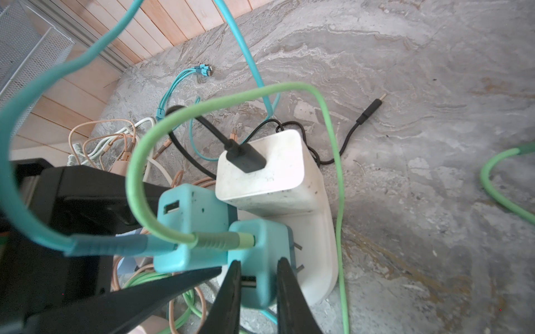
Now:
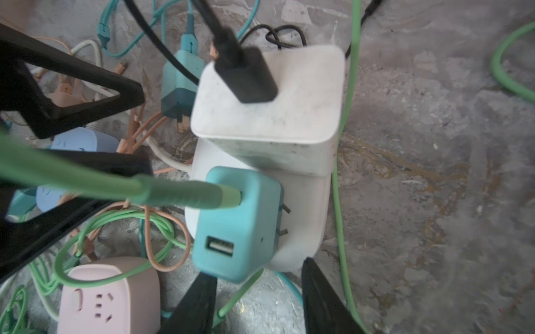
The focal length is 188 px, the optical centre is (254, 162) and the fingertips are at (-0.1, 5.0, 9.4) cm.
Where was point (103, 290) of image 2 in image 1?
out of view
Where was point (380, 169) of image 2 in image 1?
[381, 268]
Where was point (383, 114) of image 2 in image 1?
[382, 213]
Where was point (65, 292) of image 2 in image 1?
out of view
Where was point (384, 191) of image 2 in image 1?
[386, 292]
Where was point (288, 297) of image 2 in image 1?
out of view
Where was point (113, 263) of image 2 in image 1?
[141, 324]
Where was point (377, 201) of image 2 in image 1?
[379, 302]
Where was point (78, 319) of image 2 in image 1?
out of view
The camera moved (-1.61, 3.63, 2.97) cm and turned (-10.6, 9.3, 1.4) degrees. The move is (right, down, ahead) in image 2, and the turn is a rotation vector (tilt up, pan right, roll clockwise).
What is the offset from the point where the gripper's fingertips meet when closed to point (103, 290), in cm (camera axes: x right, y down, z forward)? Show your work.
In image 1: out of view, so can't triangulate
Depth ≈ 14.8 cm
Right of the camera ≈ -11.9 cm
Down from the camera ≈ 9.5 cm
From the fingertips = (right, down, depth) - fingertips = (-11.9, 9.5, 14.8) - (-0.1, 5.0, 9.4) = (-11.8, 4.5, 5.4) cm
Between the fingers? no
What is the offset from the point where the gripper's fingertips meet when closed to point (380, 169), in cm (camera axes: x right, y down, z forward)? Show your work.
In image 1: (381, 268)
Lens distortion: small, but non-square pixels can throw off triangulation
Depth ≈ 12.2 cm
Right of the camera = (x - centre x) · depth / focal length = (380 - 254) · 12.2 / 188 = 8.2 cm
Down from the camera = (y - centre y) · depth / focal length = (169 - 162) · 12.2 / 188 = 0.5 cm
From the fingertips = (right, down, depth) - fingertips = (8.2, 0.5, 12.2) - (-0.1, 5.0, 9.4) = (8.3, -4.5, 2.8) cm
Between the fingers? no
